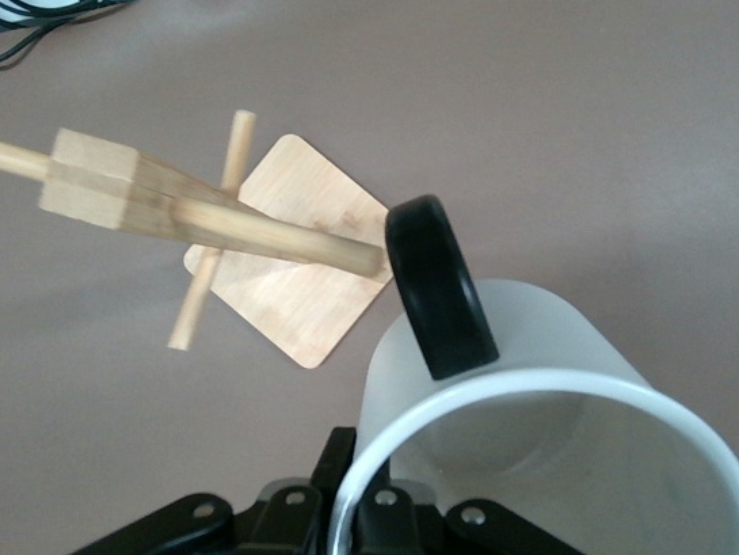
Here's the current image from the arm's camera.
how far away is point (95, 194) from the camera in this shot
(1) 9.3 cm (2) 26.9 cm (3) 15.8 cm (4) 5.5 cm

3

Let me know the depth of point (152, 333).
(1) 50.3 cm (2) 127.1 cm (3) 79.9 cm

1

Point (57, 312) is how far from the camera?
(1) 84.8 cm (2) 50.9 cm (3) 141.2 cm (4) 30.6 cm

2

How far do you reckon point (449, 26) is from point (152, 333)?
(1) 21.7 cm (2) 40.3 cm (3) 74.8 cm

2

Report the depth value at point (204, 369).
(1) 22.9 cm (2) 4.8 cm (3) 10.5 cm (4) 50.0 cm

4

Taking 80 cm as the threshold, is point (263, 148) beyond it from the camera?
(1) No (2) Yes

1

